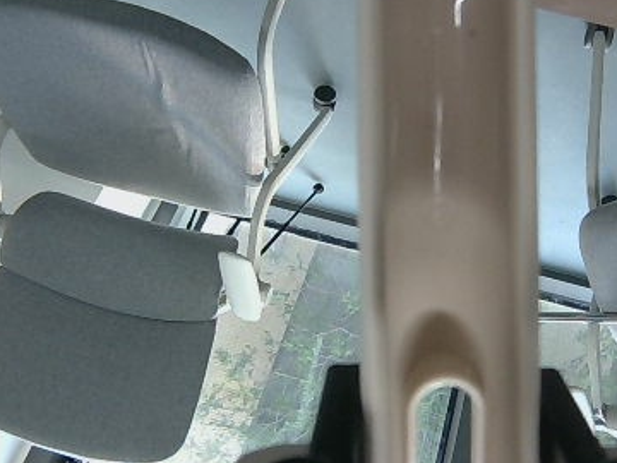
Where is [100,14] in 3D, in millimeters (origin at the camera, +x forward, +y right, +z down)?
(1064, -271, -284)

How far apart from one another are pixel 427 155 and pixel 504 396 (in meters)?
0.05

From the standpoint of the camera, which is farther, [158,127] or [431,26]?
[158,127]

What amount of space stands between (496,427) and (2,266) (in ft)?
4.16

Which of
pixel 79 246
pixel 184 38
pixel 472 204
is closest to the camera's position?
pixel 472 204

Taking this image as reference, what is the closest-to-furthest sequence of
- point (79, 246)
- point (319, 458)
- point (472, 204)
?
point (319, 458)
point (472, 204)
point (79, 246)

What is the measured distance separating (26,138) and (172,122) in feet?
0.93

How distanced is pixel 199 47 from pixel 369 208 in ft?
3.18

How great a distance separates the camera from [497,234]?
0.461ft

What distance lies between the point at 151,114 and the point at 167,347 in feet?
1.14

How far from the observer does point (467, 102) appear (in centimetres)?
14.2

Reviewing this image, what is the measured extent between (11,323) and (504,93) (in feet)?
4.12

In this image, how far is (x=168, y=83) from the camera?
1.10 meters

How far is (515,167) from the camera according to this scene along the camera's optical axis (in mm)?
140

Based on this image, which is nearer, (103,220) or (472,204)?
(472,204)

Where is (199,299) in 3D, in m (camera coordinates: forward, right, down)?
(1.224, -0.163, 0.102)

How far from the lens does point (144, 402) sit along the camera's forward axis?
1.21 meters

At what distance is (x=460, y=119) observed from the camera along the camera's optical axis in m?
0.14

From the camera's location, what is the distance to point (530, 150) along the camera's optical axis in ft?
0.46

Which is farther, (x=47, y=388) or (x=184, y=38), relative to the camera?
(x=47, y=388)

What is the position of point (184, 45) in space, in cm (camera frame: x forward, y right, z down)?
(106.3, -16.3, -24.6)

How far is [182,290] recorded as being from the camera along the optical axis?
122.8 centimetres

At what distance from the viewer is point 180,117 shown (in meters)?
1.15
